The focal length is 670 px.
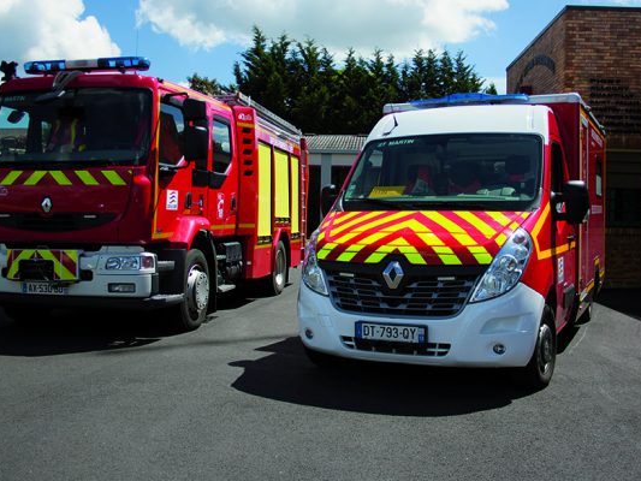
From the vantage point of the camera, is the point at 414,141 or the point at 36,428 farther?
the point at 414,141

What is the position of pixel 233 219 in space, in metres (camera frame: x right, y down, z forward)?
(-1.22, -0.30, 9.53)

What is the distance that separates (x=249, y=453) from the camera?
3.99 meters

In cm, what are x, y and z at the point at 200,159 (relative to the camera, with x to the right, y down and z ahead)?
(-133, -90, 750)

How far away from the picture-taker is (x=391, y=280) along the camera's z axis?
5.05 m

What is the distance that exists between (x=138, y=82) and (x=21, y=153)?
1482 millimetres

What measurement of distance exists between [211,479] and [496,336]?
2306mm

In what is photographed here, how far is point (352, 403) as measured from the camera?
5.07 metres

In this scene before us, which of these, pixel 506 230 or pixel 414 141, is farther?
pixel 414 141

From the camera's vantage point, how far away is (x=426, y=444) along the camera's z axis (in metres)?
4.17

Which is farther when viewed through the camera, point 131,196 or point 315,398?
point 131,196

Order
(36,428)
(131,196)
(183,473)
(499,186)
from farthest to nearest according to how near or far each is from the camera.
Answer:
(131,196) > (499,186) > (36,428) > (183,473)

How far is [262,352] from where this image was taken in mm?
6816

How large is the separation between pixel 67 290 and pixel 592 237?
6.14 metres

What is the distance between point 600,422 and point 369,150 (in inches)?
127

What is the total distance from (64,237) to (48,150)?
98 cm

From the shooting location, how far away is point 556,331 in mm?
5727

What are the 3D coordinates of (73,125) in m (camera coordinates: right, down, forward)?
(-2.64, -1.23, 7.31)

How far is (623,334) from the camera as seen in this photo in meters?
8.24

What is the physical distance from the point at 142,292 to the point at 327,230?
234 cm

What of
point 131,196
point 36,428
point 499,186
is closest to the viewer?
point 36,428

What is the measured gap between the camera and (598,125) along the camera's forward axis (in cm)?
874

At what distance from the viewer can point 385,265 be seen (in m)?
5.10
